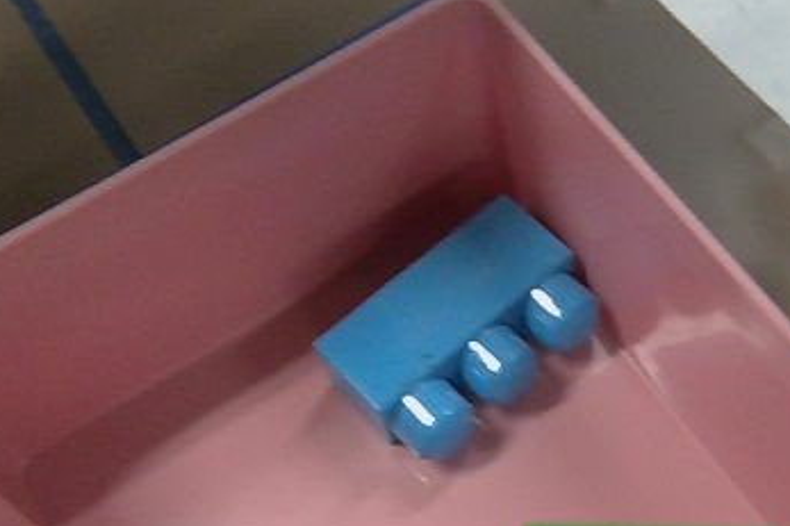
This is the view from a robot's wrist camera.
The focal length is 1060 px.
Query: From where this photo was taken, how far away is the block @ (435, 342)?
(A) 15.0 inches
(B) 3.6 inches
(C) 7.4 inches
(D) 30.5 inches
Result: (A)
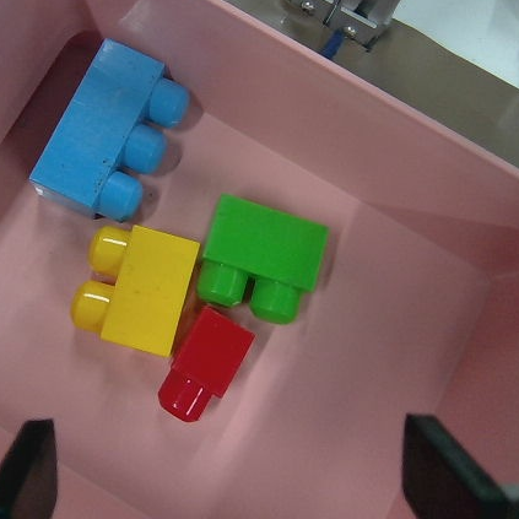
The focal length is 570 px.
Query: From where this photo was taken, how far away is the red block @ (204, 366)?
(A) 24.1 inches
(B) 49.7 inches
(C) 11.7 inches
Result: (C)
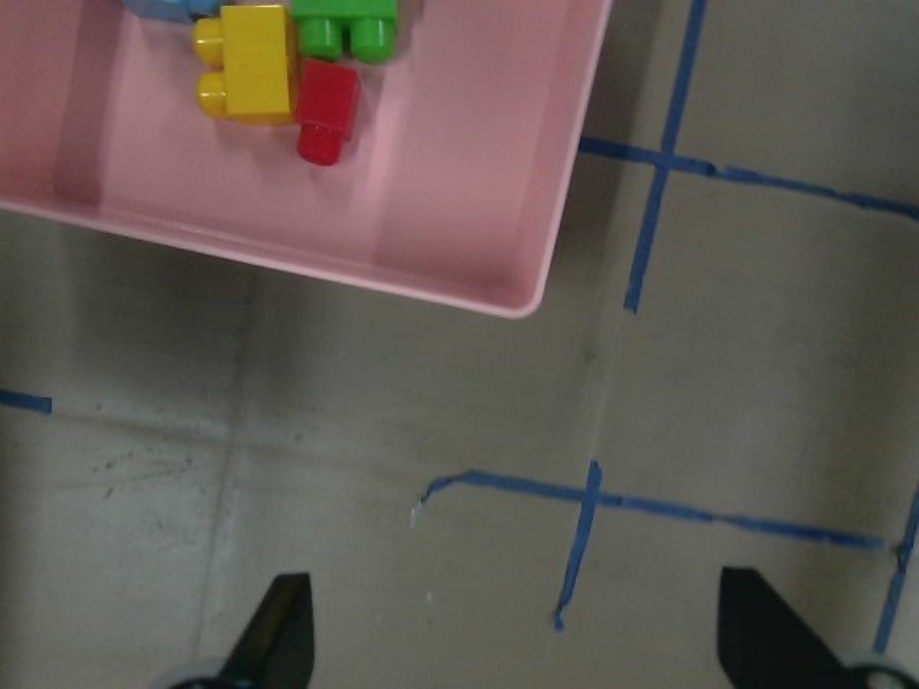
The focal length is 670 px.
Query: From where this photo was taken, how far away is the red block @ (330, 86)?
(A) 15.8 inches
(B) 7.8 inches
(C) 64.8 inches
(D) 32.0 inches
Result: (A)
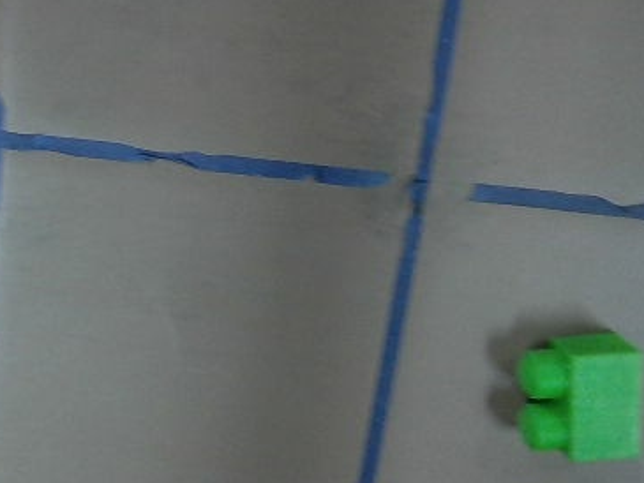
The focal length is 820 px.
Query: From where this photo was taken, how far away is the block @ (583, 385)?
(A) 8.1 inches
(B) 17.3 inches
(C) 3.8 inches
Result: (B)
